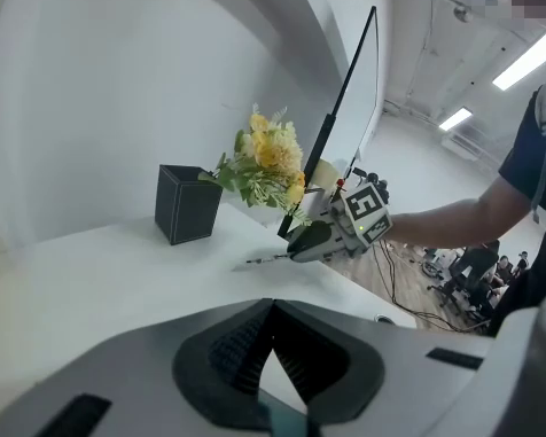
(1) How far from the camera would you say the spot at pixel 388,318 is?
Solution: about 29.5 cm
(2) What depth does the camera see the spot at pixel 133,310 at?
Solution: about 15.7 cm
(3) Which is nearer to the camera, would you say: the spot at pixel 314,80 or the spot at pixel 164,204?
Solution: the spot at pixel 164,204
(4) Which of the two, the spot at pixel 350,140 or the spot at pixel 143,312, is further from the camera?
Solution: the spot at pixel 350,140
(5) Give an estimate of the distance between the spot at pixel 187,311 and the spot at pixel 314,80.
Solution: about 121.6 cm
